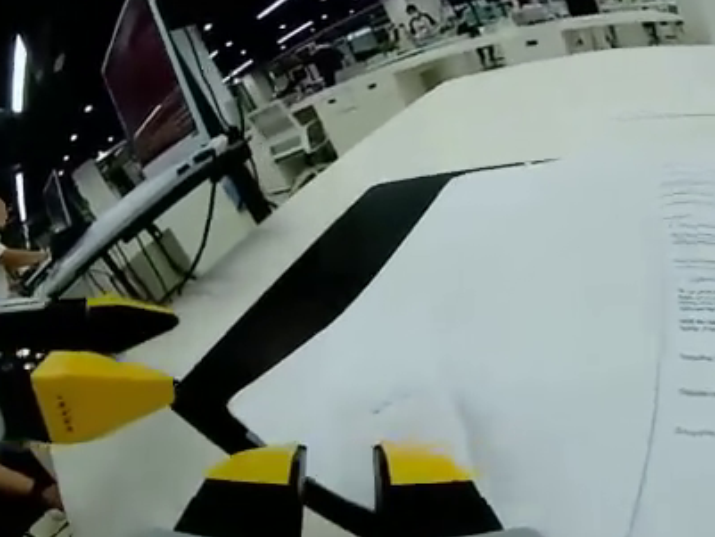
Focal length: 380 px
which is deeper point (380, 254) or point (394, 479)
point (380, 254)

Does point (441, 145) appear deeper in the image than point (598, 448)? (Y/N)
Y

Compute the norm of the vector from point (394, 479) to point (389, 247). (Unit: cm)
22.0

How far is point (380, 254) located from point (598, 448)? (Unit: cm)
21.5

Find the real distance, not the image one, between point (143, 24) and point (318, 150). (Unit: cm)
293.4

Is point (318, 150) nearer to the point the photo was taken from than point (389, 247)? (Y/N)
N

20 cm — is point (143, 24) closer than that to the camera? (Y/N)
N

